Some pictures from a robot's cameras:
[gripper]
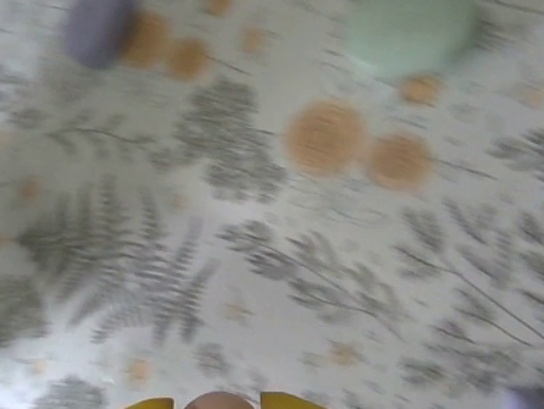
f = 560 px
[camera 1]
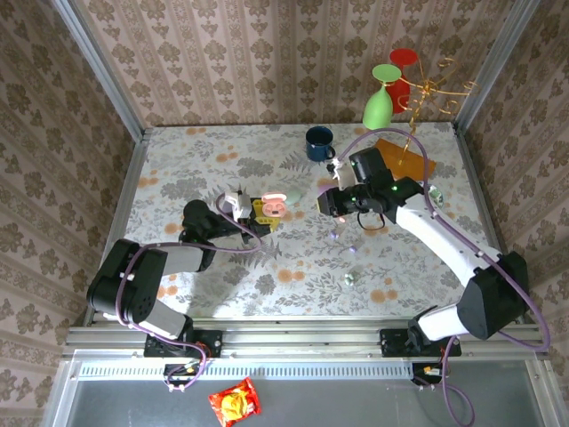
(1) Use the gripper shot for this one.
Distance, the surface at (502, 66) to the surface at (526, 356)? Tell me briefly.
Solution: The distance is about 13.2 cm.
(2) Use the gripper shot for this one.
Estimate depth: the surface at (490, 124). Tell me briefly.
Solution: The camera is 27.4 cm from the surface at (490, 124).
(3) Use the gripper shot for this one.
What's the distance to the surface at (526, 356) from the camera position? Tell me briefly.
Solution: Maybe 25.0 cm.
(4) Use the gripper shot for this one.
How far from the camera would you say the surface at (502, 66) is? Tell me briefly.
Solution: Close to 27.7 cm.
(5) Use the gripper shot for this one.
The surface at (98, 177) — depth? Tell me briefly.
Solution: That's 35.7 cm.
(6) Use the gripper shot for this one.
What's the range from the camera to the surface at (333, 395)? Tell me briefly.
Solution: It's about 27.6 cm away.
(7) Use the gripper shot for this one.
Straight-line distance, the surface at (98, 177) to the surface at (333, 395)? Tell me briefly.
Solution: approx 19.7 cm
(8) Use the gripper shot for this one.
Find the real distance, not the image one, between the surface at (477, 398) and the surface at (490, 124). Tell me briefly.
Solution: 12.4 cm or so.
